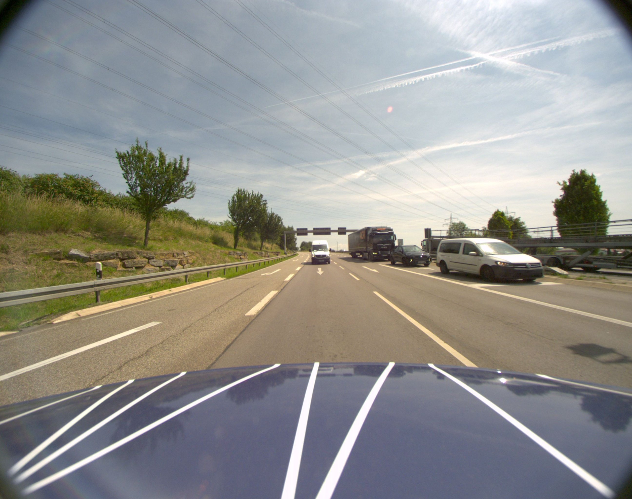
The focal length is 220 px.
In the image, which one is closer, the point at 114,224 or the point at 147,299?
the point at 147,299

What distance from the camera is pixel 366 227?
2616 cm

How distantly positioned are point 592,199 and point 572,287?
76.6ft

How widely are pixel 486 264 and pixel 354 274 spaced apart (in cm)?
654

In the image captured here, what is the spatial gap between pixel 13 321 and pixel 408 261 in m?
18.2

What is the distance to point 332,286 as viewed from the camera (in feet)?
31.6

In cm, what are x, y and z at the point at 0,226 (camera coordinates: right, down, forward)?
(-1157, -93, 810)

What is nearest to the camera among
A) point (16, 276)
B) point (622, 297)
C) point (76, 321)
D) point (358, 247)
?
point (76, 321)

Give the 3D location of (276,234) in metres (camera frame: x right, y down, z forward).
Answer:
(-6.61, -2.86, 35.94)

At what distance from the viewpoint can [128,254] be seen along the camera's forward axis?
34.5 feet

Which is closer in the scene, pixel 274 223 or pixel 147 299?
pixel 147 299

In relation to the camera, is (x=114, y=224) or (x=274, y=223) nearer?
(x=114, y=224)

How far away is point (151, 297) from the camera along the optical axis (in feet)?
26.4

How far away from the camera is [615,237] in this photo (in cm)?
1117

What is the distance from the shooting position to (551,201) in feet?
77.7

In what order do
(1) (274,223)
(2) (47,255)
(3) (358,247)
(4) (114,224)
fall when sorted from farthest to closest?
(1) (274,223) → (3) (358,247) → (4) (114,224) → (2) (47,255)

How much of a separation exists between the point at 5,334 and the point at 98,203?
10.9 meters

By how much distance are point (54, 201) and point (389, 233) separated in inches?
956

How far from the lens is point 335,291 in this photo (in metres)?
8.60

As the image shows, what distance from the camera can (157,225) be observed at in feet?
51.0

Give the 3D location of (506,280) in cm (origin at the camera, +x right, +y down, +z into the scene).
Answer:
(685, 104, 804)

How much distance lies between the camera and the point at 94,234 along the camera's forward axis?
1094 cm

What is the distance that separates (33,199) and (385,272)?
19.0 meters
